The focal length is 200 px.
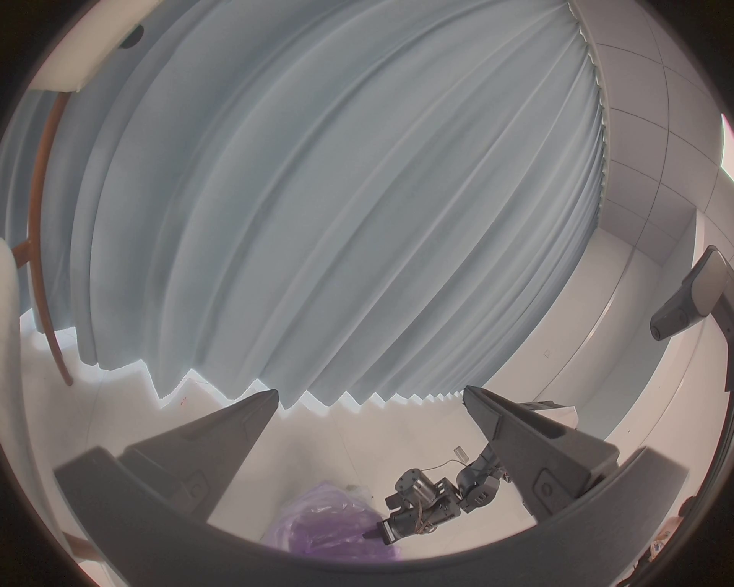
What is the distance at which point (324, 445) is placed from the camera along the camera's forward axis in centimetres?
57.4

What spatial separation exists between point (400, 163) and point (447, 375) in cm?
122.8

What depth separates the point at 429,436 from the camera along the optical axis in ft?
3.105

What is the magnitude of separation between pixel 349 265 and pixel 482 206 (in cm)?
42.4

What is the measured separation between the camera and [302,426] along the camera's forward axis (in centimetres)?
59.0

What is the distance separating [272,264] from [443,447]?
4.122ft

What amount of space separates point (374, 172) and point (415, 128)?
0.127 m

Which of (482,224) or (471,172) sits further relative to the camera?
(482,224)

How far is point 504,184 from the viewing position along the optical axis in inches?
18.74

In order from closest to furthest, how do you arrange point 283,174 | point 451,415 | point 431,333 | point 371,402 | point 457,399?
point 283,174
point 431,333
point 371,402
point 451,415
point 457,399

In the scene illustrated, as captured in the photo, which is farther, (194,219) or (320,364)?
(320,364)

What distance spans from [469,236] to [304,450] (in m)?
0.835

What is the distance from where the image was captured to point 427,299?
57.6 centimetres

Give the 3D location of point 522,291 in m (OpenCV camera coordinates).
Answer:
(0.930, -0.016, 1.002)

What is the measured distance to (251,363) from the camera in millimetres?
439

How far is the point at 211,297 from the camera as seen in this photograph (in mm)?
391

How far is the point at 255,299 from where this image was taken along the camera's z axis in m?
0.392

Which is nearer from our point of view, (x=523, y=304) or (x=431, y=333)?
(x=431, y=333)

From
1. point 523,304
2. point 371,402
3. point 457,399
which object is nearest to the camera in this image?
point 371,402

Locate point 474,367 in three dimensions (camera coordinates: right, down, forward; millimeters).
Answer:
(842, 576, 1380)

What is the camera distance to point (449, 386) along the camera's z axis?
4.598ft

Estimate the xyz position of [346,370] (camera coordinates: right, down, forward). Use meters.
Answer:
(-0.070, 0.260, 0.651)

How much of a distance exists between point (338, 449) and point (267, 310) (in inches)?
22.29
